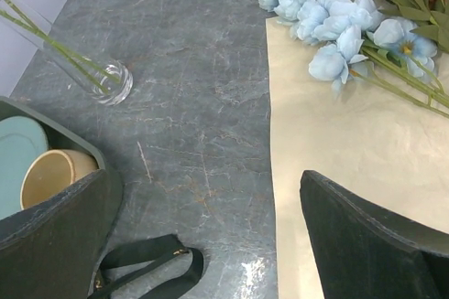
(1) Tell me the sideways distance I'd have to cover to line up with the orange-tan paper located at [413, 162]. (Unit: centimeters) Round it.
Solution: right by 20 centimeters
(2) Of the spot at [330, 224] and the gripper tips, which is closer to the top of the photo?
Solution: the gripper tips
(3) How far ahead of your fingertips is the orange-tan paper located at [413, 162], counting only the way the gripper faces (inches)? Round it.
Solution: 5 inches
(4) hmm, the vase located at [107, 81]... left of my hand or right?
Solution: left
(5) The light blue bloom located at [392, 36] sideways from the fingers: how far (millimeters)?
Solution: right by 186 millimeters
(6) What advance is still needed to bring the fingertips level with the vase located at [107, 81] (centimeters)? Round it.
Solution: 31 centimeters
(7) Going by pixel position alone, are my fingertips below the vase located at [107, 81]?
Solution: yes
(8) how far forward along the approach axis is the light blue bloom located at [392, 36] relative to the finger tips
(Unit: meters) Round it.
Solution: 0.22 meters
